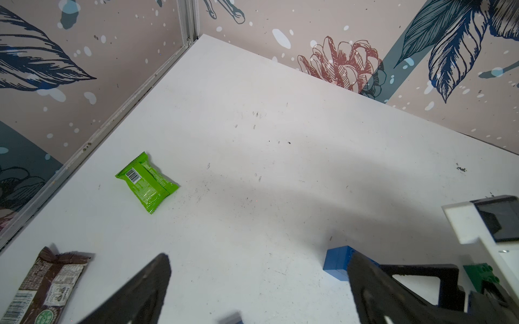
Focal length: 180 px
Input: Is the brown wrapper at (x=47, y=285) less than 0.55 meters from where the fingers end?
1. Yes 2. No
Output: 1.
